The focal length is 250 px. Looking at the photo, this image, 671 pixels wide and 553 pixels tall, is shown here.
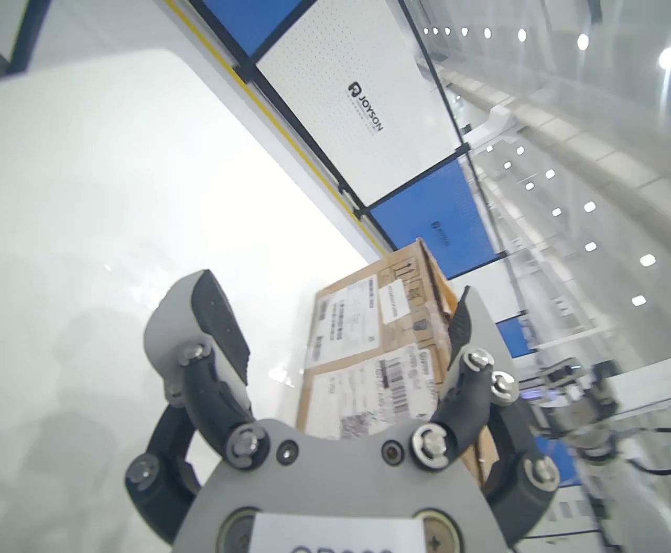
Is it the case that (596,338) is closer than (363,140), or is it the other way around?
(363,140)

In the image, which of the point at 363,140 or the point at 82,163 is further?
the point at 363,140

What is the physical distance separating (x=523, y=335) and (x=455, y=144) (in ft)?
10.364

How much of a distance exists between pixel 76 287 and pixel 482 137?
7.483 m

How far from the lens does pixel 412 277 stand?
10.41 inches

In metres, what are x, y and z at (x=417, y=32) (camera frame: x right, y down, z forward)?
(0.494, -1.646, 1.582)

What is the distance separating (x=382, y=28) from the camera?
156.6 centimetres

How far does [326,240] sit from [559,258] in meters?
7.397

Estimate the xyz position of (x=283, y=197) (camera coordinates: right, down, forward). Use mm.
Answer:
(-95, -127, 401)

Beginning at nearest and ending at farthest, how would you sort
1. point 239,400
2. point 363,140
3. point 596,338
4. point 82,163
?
point 239,400
point 82,163
point 363,140
point 596,338

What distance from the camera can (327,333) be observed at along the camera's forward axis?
0.965 ft

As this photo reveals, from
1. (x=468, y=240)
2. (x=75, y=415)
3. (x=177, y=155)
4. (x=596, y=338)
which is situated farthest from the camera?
(x=596, y=338)

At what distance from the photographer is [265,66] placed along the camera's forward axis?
175.2 cm

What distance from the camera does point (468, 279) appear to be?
3148mm

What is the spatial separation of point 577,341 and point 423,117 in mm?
5736

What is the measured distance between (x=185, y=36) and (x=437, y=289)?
6.893 ft

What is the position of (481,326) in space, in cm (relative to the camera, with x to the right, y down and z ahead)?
(5.4, 2.0, 9.8)

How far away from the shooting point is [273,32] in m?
1.600

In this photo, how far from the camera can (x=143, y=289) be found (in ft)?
0.600

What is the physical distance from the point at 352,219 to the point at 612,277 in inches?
231.31

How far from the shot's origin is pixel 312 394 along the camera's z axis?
25.0cm

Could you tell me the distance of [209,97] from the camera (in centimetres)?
34.3

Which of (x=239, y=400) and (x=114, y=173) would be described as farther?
(x=114, y=173)
